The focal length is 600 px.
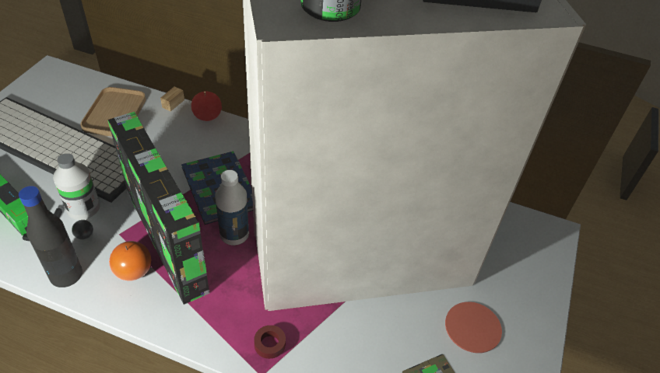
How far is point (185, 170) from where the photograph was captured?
4.330ft

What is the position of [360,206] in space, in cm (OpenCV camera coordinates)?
(4.8, 3.1, 92.8)

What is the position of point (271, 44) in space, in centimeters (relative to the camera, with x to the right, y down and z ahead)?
(-6.7, -16.3, 68.3)

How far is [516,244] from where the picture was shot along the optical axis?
4.105ft

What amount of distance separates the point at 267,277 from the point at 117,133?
0.386 metres

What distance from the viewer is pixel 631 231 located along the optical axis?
2.551 meters

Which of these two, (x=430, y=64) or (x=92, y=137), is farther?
(x=92, y=137)

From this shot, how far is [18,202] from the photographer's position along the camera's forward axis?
119.3 centimetres

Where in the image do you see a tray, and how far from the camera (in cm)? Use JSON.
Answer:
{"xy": [110, 108], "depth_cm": 145.7}

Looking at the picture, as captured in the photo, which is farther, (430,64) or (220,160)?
(220,160)

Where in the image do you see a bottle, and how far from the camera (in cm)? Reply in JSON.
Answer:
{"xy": [75, 188], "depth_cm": 115.9}

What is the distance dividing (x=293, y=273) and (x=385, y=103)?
1.258 ft

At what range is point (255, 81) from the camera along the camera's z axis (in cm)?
76.7

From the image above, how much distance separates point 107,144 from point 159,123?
138mm

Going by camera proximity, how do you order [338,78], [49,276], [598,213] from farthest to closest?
[598,213] > [49,276] > [338,78]

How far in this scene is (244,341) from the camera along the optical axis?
106.1cm

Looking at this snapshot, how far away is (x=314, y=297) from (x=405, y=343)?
0.605ft

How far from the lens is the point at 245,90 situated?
5.460 feet

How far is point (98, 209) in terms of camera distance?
1.242m
